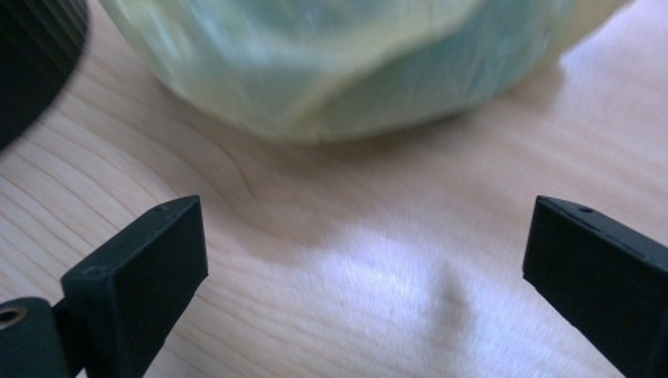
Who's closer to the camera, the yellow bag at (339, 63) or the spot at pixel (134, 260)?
The spot at pixel (134, 260).
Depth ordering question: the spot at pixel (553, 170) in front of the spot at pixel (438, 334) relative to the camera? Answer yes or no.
No.
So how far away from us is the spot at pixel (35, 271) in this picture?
5.0 inches.
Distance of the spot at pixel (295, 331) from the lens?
4.7 inches.
